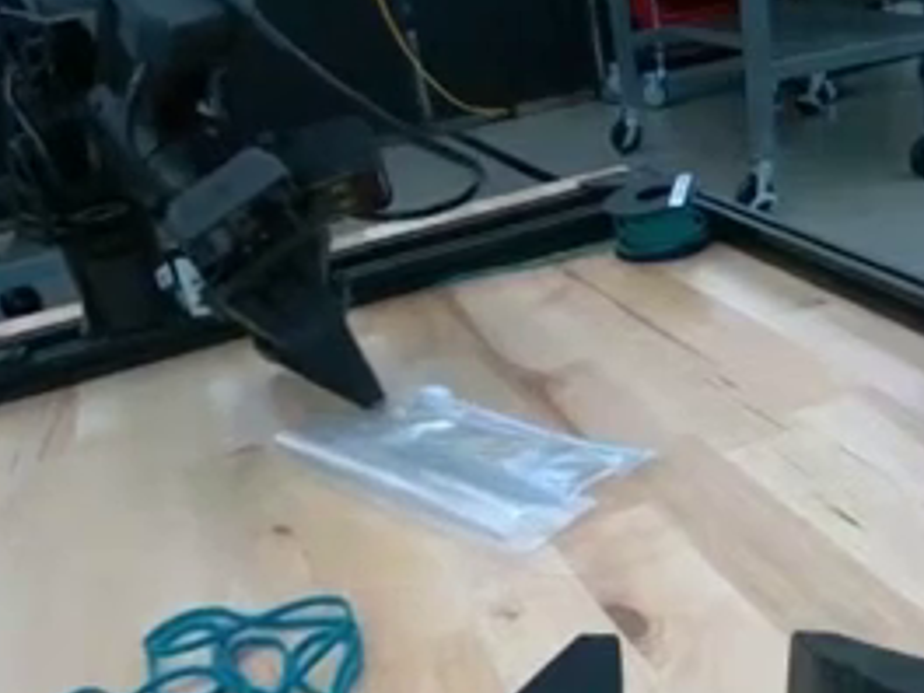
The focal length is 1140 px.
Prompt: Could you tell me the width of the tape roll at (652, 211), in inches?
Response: I'd put it at 2.1 in.

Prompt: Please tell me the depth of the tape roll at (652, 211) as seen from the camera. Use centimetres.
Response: Estimated at 70.7 cm.

